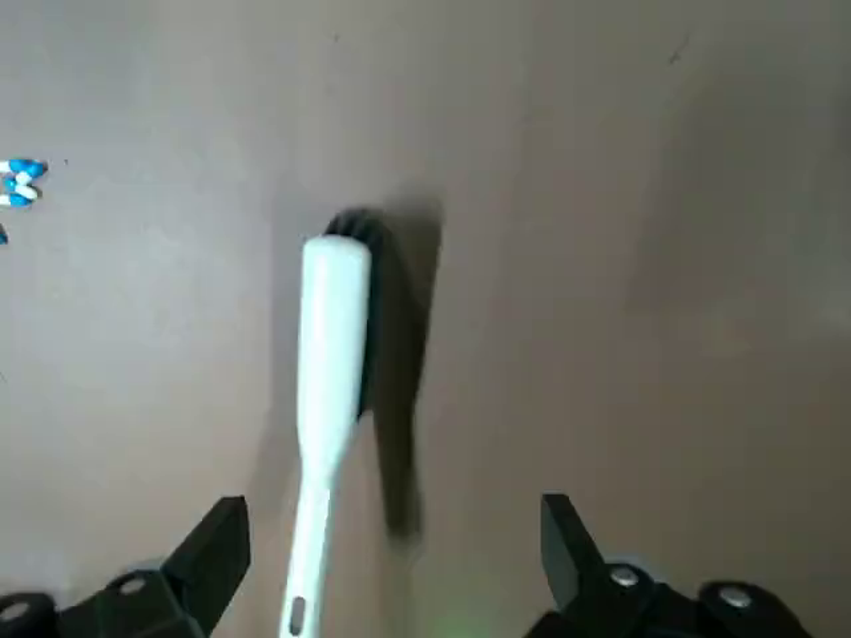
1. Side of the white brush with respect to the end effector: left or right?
From what I can see, left.
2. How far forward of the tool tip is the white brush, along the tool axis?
The white brush: 13.8 centimeters.
